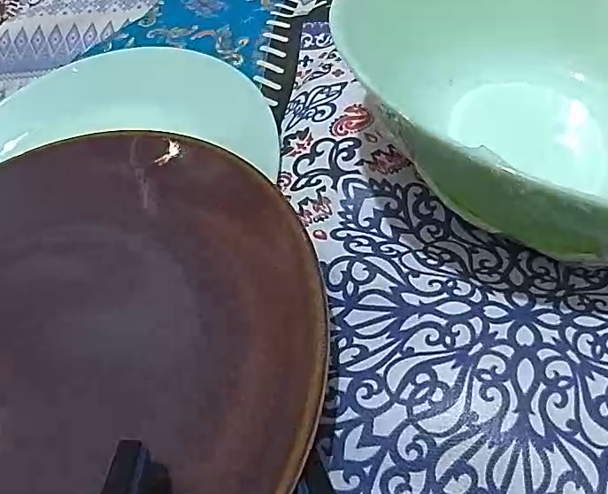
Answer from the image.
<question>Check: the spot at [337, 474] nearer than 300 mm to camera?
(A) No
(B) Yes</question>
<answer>(B) Yes</answer>
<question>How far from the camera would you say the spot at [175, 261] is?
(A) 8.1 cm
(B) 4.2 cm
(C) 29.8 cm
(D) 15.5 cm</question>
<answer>(D) 15.5 cm</answer>
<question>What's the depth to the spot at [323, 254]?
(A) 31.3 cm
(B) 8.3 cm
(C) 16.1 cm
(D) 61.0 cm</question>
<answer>(C) 16.1 cm</answer>
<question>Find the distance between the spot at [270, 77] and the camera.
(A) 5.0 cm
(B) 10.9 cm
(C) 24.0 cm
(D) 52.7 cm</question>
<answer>(C) 24.0 cm</answer>
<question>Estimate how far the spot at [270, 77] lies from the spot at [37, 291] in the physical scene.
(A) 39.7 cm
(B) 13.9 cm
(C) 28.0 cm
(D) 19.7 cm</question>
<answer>(B) 13.9 cm</answer>
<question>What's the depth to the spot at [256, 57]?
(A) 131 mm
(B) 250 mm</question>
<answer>(B) 250 mm</answer>
